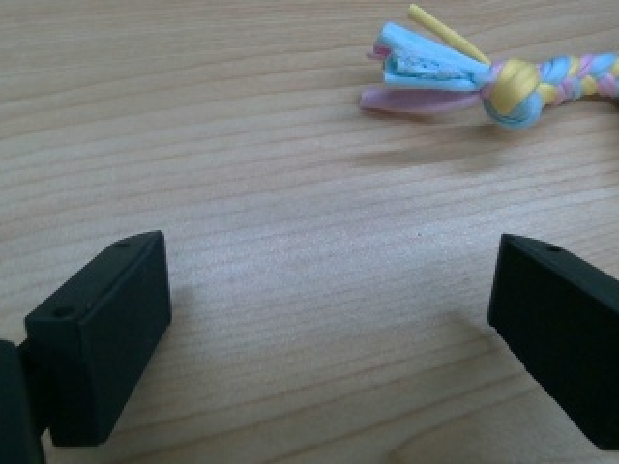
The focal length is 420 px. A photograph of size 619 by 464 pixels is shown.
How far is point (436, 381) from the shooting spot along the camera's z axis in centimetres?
10.0

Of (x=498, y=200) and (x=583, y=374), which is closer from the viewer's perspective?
(x=583, y=374)

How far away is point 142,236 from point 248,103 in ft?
0.222

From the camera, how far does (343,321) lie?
0.343 ft

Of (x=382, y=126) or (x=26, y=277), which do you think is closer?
(x=26, y=277)

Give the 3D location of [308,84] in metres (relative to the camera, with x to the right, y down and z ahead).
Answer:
(0.000, -0.049, 0.140)

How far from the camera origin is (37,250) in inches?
4.15

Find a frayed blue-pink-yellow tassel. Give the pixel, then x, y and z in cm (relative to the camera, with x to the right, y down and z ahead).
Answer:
[426,66], at (3.1, -4.5, 11.5)

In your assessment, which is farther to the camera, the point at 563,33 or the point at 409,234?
the point at 563,33

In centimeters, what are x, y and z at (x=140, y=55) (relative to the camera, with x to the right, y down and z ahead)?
(-5.8, -6.1, 14.0)

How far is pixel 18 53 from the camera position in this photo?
136 millimetres

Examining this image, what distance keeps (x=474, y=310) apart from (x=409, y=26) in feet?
0.357

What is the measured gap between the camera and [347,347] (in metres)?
0.102

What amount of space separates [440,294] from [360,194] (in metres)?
0.035

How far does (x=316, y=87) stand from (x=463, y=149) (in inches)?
2.02

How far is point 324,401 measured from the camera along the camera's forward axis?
9.6 centimetres

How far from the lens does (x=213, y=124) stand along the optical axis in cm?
12.9

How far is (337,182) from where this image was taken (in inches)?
4.84
